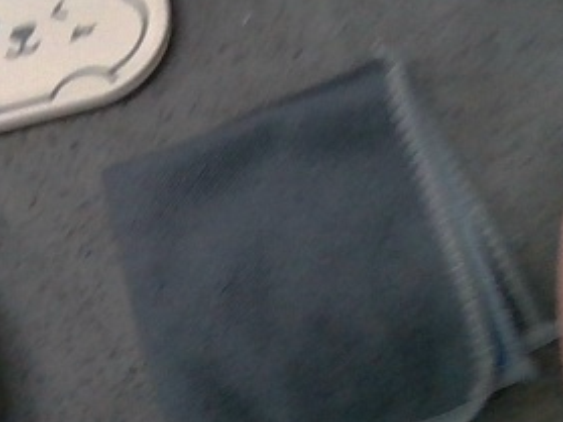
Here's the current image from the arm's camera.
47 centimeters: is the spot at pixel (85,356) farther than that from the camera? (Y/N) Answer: N
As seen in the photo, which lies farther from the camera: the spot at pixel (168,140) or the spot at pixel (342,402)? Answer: I think the spot at pixel (168,140).
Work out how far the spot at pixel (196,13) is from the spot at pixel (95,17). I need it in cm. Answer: 4.6 centimeters
